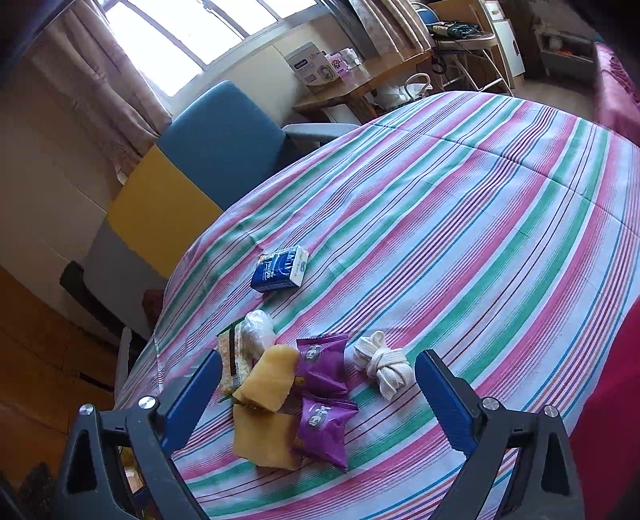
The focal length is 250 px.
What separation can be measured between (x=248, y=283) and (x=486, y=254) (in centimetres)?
33.3

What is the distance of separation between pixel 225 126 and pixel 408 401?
0.966m

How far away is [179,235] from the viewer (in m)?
0.843

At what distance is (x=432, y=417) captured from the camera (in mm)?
147

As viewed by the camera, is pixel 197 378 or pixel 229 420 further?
pixel 229 420

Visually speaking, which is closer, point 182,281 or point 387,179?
point 387,179

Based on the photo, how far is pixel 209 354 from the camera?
10.0 cm

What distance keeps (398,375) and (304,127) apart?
2.666ft

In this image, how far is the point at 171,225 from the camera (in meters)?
0.820

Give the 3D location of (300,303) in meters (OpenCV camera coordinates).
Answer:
(-0.022, 0.029, 0.296)

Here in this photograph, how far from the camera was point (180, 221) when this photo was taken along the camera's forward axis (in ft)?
2.704

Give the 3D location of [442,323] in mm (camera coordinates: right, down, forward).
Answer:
(103, 37, 184)

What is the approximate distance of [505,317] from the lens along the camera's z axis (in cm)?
15.0

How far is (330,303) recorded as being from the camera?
0.882 ft

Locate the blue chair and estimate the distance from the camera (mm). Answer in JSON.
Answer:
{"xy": [224, 148], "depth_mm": 767}

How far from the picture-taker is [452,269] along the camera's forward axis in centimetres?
20.2

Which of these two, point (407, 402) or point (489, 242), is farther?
point (489, 242)

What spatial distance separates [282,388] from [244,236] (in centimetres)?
29.8
